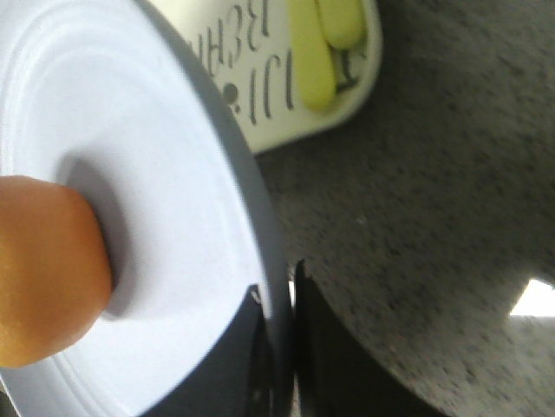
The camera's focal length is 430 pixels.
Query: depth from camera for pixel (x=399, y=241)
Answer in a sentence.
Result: The photo places pixel (x=399, y=241) at a depth of 7.5 inches.
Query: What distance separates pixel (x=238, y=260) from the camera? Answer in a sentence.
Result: The distance between the lens and pixel (x=238, y=260) is 5.1 inches.
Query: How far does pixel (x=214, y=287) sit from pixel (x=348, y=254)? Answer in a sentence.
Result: Measured in 3D, the distance from pixel (x=348, y=254) to pixel (x=214, y=287) is 3.6 inches.
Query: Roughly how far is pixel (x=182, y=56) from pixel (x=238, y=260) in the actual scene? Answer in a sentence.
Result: Going straight from pixel (x=182, y=56) to pixel (x=238, y=260) covers 2.5 inches.
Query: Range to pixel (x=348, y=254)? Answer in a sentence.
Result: By my estimate, pixel (x=348, y=254) is 8.3 inches from the camera.
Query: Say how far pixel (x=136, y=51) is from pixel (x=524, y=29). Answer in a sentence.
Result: The actual distance between pixel (x=136, y=51) and pixel (x=524, y=29) is close to 5.2 inches.
